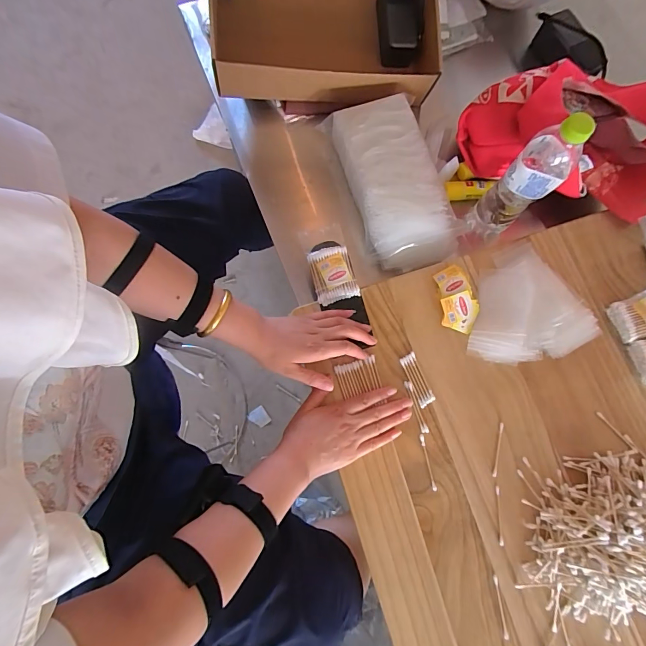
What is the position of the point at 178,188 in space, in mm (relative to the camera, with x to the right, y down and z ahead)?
(-222, -206, 567)

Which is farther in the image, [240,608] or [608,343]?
[608,343]

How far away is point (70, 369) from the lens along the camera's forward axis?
0.247m

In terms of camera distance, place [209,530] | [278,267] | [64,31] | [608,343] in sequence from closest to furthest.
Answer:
[209,530], [608,343], [278,267], [64,31]

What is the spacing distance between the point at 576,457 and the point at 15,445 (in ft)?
1.990

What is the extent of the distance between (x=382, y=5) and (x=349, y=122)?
0.759 feet

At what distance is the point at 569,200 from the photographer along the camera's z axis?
0.600 metres

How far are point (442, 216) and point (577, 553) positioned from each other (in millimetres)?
470

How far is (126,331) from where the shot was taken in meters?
0.259

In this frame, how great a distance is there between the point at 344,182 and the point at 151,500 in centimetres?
55.1

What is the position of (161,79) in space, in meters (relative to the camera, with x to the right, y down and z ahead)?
(-0.533, -0.804, 1.219)

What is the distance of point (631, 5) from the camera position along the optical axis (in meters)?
1.209

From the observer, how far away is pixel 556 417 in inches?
20.21

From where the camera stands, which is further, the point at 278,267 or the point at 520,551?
the point at 278,267

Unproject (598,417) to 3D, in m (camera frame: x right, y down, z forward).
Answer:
(0.384, 0.131, 0.514)

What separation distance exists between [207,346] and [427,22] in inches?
33.68

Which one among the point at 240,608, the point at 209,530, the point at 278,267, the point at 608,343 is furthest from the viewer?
the point at 278,267

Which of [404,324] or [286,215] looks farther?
[286,215]

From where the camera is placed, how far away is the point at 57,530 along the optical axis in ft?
0.683

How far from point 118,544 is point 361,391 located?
1.086ft

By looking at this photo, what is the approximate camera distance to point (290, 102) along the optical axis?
64.5 cm

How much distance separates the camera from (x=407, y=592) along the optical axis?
46.3cm

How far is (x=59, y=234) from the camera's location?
0.631 ft
